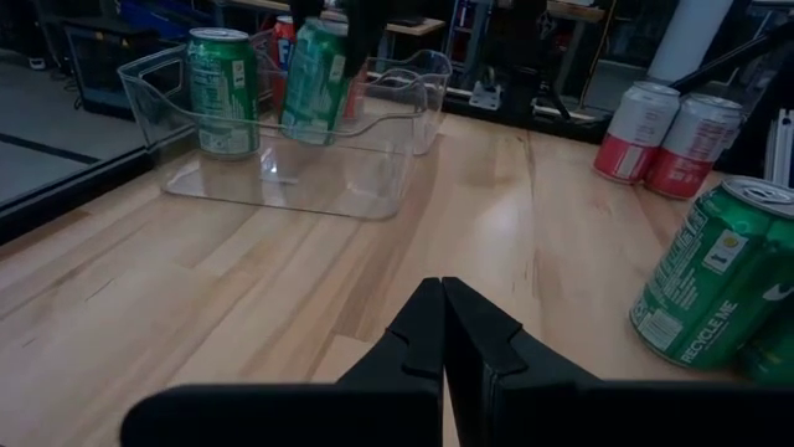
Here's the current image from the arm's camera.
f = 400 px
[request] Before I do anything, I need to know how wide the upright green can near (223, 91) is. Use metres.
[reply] roughly 0.062 metres
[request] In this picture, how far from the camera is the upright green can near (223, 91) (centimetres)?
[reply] roughly 39.0 centimetres
